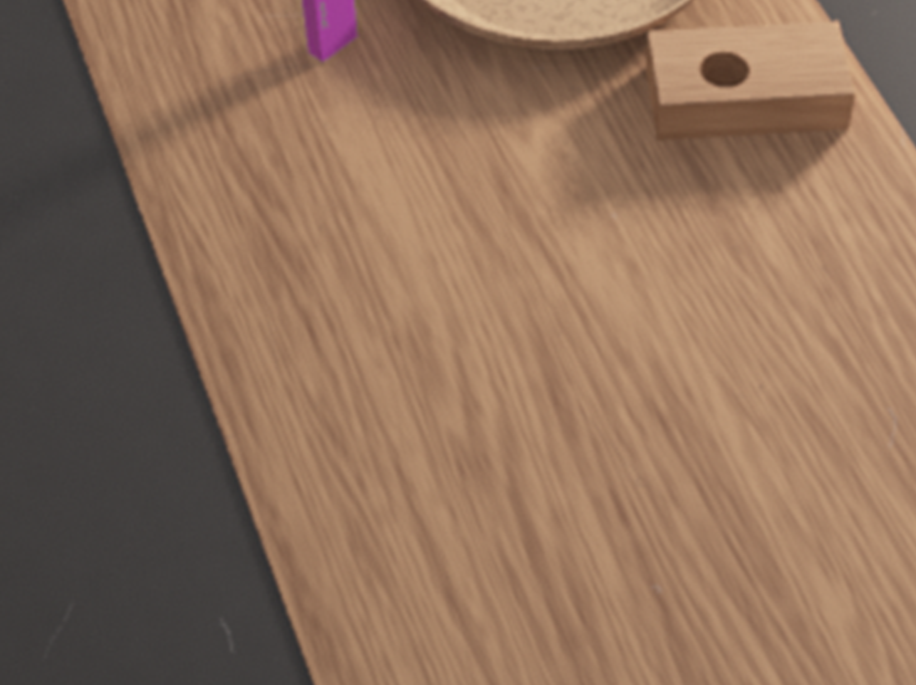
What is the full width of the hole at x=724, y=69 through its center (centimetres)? ~2.1 centimetres
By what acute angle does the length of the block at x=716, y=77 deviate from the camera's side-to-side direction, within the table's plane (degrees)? ~4°
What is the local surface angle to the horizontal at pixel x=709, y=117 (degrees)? ~90°
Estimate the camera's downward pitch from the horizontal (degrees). ~54°
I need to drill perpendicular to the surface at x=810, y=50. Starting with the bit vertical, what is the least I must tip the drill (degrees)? ~0°
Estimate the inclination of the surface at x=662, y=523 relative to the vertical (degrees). ~90°
